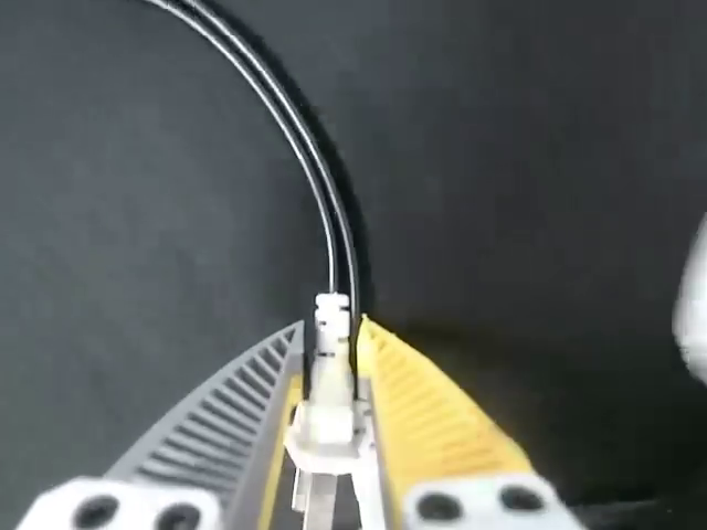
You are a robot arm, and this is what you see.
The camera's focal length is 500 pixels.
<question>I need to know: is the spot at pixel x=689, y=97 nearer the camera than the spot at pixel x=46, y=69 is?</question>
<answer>yep</answer>
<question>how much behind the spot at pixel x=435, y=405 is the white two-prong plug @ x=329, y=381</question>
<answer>0.028 m</answer>
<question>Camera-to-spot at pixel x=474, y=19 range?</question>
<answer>0.134 m</answer>
